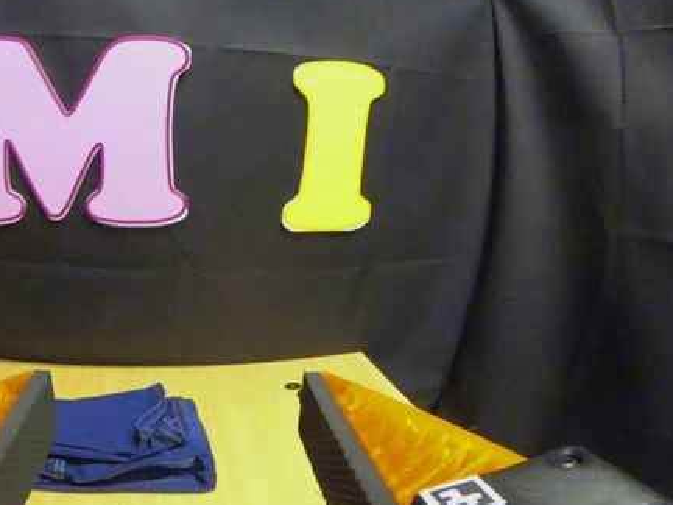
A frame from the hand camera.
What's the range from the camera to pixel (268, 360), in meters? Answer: 0.91 meters.
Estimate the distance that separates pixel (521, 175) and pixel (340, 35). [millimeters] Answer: 453 millimeters.
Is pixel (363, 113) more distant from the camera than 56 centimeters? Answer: Yes.
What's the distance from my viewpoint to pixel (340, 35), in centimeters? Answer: 74 centimeters.
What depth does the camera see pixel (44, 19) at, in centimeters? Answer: 53 centimeters.
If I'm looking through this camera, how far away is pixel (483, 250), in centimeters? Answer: 99 centimeters.
